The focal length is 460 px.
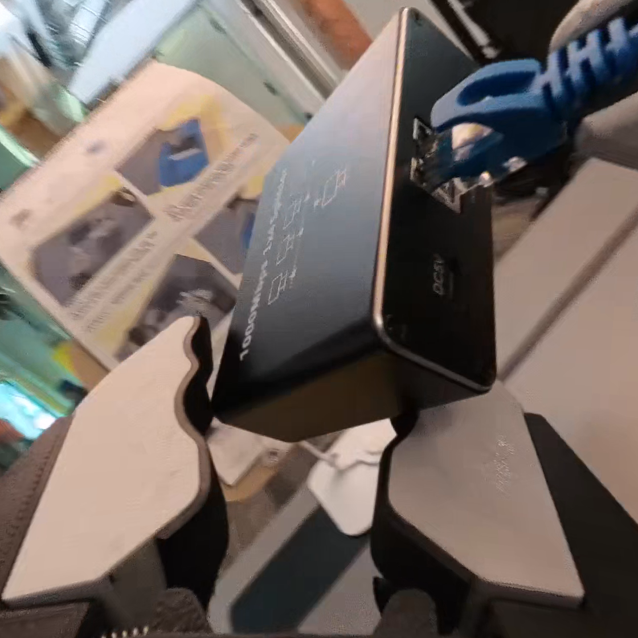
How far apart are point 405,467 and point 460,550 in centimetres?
1.6

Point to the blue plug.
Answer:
(483, 145)

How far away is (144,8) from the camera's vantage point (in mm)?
3668

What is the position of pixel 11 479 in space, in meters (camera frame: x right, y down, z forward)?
(-0.052, 0.028, 0.074)

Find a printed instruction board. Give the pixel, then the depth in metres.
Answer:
(136, 215), 0.454 metres

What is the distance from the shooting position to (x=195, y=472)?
0.250 feet

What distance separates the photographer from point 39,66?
2516mm

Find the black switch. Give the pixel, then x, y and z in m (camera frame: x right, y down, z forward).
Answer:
(326, 257), at (0.001, -0.010, 0.084)

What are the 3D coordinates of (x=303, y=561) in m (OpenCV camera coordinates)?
(-0.018, 0.269, 0.482)

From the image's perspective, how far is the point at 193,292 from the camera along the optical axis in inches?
17.25

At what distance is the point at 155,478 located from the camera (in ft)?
0.246

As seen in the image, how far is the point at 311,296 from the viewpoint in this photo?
0.082 m

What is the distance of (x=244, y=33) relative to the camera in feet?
12.963

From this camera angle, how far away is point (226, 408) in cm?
9.7

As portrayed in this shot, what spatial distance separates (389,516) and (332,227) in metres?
0.051
